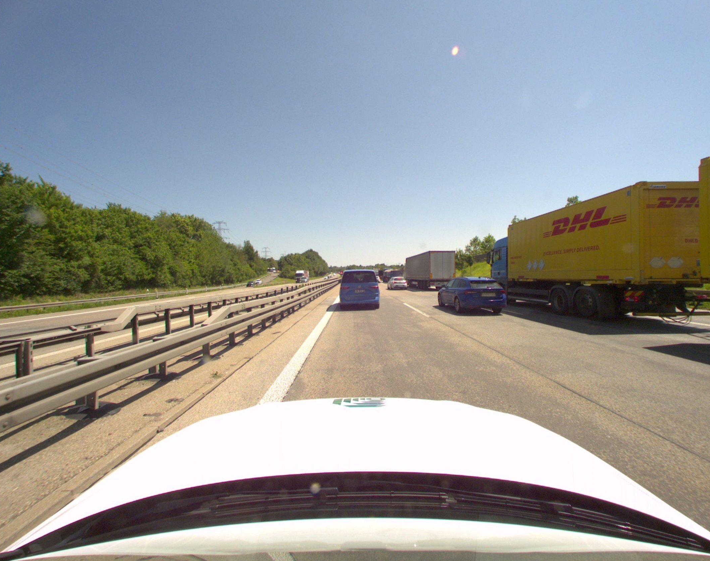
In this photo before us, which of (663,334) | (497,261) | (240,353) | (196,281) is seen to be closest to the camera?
(240,353)

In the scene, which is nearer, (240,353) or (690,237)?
(240,353)

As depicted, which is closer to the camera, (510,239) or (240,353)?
(240,353)

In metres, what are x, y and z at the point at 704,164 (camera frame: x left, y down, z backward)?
(-7.61, -2.50, -7.02)

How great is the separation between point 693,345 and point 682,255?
3359 millimetres

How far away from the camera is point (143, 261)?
4710 centimetres

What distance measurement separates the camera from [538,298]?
1359 cm

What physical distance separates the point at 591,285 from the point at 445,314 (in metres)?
4.86

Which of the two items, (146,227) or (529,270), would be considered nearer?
(529,270)

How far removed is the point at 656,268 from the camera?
8.63 m

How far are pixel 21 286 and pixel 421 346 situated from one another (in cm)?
3585

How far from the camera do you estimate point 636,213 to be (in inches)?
347

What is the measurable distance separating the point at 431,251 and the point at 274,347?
26458 mm

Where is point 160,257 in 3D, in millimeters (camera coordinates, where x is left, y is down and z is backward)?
(28868, -3295, -47956)

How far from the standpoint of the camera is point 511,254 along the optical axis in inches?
622

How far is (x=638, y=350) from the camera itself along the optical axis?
623cm

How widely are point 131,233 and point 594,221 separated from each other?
52.7 meters

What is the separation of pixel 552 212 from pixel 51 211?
4096cm

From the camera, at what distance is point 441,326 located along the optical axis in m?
9.55

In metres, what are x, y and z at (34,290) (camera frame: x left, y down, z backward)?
(28.35, 0.88, -28.68)

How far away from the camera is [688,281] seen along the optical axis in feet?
29.6

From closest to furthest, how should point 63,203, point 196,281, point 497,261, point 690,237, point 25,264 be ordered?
point 690,237
point 497,261
point 25,264
point 63,203
point 196,281

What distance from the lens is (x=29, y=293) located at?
27.9 metres
